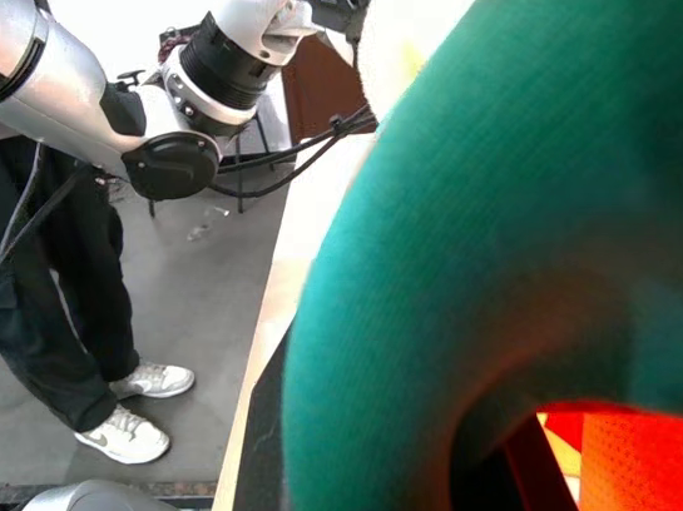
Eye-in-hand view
**Estimate depth: point (x=156, y=172).**
Approximately 33.2 centimeters.

**From the camera's viewpoint, is point (x=209, y=69) closer in than point (x=642, y=396)?**
no

**In terms of distance from the camera, by what margin does point (x=18, y=326) exceed point (x=77, y=148)?**
Looks like 57.9 centimeters.

**What is the true 3D distance from point (x=209, y=69) to point (x=18, y=326)?**
Straight line: 80.6 centimeters.

**Work out how far point (x=94, y=139) is from the camera's viewpoint.**
Estimated at 30.5 centimeters.

